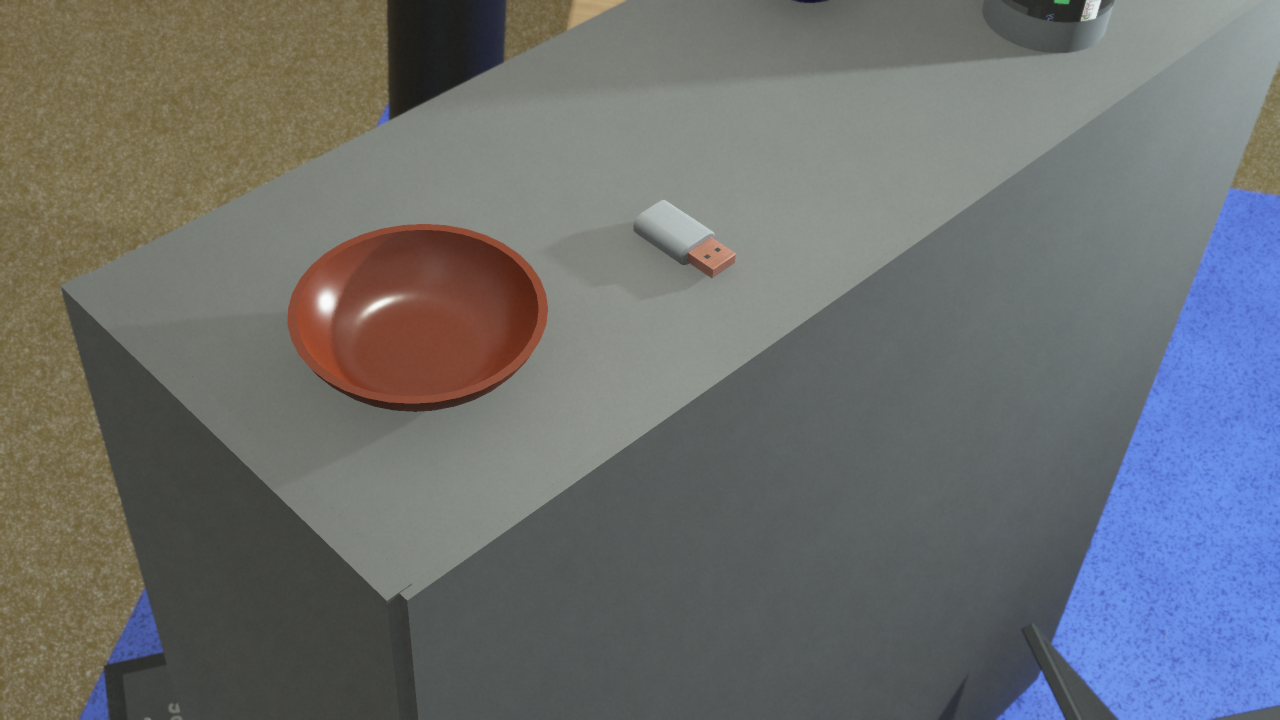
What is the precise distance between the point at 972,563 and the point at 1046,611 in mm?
209

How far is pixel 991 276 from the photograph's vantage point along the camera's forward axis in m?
0.658

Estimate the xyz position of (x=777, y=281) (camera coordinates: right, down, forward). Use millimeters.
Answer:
(48, -27, 570)

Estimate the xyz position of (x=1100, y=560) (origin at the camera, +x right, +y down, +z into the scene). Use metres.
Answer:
(0.342, 0.149, 1.220)

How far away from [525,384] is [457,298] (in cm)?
4.2

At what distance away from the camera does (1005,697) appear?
1.102 meters

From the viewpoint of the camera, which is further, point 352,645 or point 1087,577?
point 1087,577

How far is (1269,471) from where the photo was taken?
129.0cm

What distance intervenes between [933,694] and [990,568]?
0.104 m

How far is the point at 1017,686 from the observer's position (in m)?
1.110

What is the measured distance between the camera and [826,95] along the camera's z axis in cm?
64.7

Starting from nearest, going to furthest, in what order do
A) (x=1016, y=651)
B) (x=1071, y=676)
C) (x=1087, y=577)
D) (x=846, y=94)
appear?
(x=846, y=94), (x=1071, y=676), (x=1016, y=651), (x=1087, y=577)

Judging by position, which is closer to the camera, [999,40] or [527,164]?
[527,164]

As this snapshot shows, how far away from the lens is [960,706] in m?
1.024

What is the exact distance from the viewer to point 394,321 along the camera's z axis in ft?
1.777

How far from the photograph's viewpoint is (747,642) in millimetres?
687

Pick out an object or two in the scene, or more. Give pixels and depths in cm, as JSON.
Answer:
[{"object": "plug", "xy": [683, 238], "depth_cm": 57.0}]

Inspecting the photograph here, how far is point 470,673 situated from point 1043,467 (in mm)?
435
